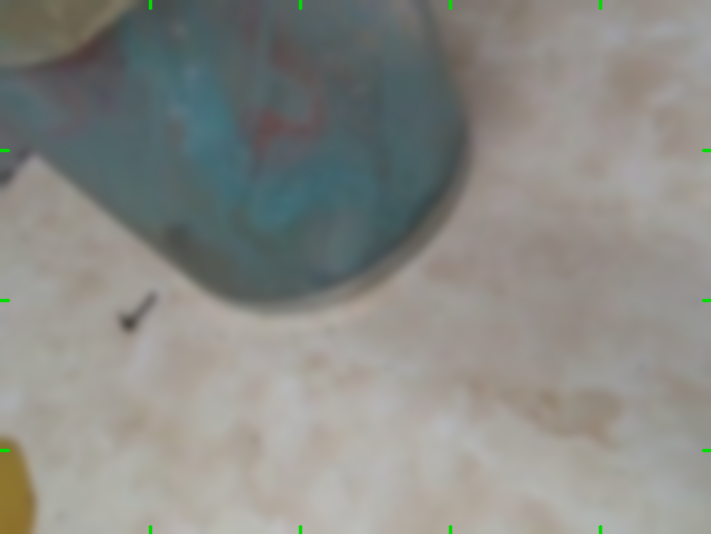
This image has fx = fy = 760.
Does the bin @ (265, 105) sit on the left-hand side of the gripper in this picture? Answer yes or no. Yes.
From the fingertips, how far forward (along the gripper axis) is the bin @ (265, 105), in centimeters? Around 24.1 cm forward.
